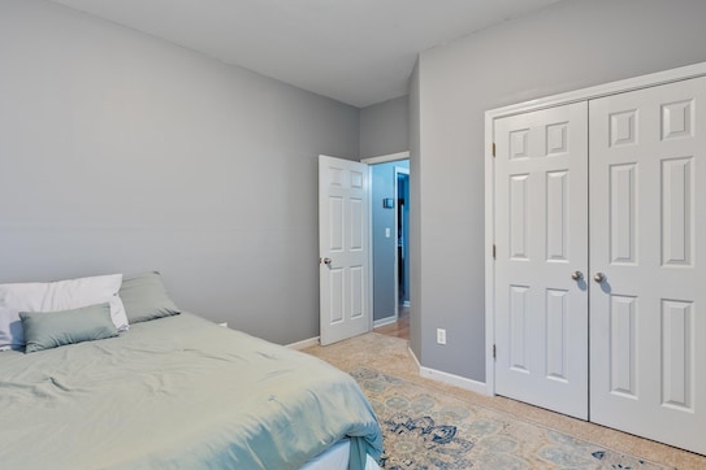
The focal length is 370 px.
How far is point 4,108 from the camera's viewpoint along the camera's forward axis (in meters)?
2.28

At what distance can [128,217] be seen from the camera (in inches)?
108

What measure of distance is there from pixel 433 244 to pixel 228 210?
71.5 inches

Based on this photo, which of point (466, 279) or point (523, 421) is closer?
point (523, 421)

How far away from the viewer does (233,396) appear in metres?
1.36

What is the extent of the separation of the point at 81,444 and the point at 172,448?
253 millimetres

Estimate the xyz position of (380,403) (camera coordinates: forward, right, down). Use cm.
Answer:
(255, 20, 117)

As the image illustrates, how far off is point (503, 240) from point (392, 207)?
254cm

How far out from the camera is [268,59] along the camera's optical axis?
3201 millimetres

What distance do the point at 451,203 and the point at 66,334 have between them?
8.32 ft

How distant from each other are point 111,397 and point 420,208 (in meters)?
2.36

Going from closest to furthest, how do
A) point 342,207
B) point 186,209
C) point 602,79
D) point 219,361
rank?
1. point 219,361
2. point 602,79
3. point 186,209
4. point 342,207

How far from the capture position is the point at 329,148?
4112 mm

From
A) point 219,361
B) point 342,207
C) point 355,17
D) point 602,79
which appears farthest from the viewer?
point 342,207

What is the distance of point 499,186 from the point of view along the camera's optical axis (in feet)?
8.34

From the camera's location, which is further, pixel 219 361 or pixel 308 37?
pixel 308 37

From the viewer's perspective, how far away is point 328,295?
3922 mm

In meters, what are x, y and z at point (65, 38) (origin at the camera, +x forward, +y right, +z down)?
(2.48, -1.87, -1.29)

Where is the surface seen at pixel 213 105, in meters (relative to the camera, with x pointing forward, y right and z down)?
(3.20, -1.19, -1.11)

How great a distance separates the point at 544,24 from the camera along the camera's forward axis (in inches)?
92.0

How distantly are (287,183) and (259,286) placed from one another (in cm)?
106

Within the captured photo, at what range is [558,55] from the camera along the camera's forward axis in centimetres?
229

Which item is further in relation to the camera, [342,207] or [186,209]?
[342,207]
